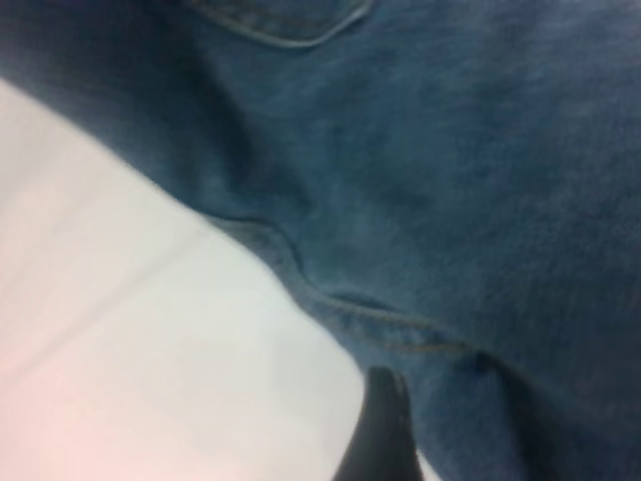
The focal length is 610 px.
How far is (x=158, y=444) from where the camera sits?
0.832 feet

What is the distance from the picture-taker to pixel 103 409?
0.28 metres

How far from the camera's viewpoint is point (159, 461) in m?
0.25

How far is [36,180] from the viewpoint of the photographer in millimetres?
327

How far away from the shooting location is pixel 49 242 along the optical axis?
314mm

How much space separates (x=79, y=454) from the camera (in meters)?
0.28

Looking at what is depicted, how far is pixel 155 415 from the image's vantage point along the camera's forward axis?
25.8cm

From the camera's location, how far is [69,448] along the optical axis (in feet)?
0.93
